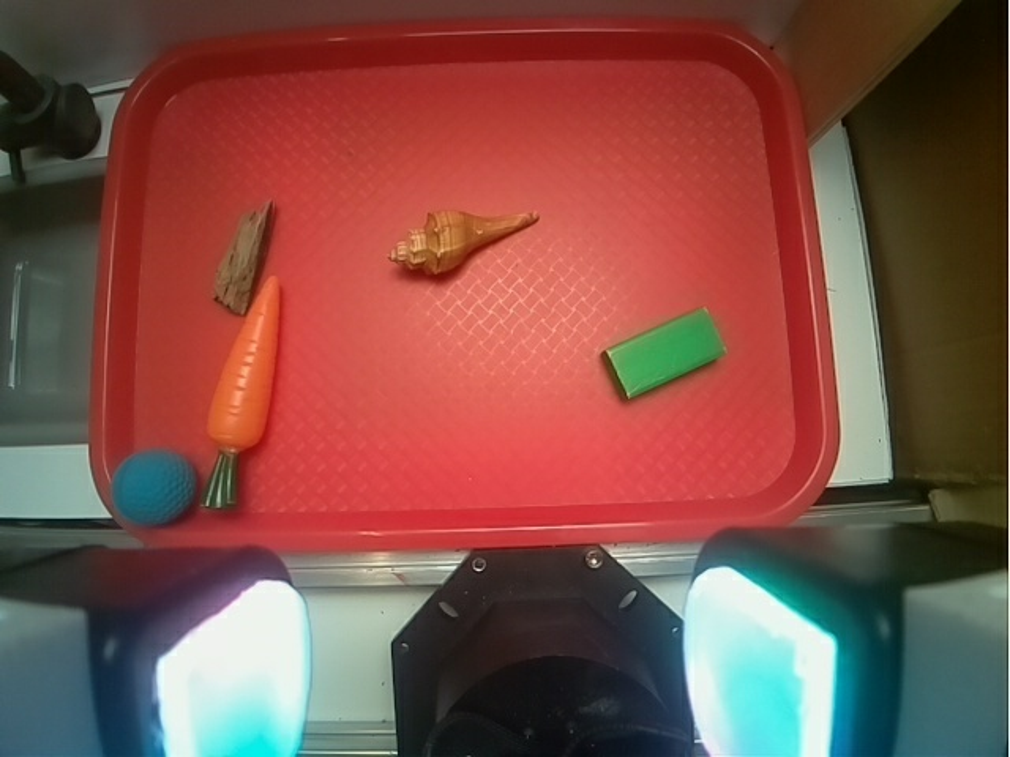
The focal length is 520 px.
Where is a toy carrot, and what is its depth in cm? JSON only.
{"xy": [245, 380], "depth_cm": 30.0}
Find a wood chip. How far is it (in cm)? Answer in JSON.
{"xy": [245, 257], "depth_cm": 31.6}
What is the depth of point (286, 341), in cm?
31.8
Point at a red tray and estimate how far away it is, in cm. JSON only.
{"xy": [475, 521], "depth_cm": 29.7}
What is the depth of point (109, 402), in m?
0.302
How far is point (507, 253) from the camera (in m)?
0.324
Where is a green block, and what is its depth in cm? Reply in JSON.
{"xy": [666, 354], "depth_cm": 30.6}
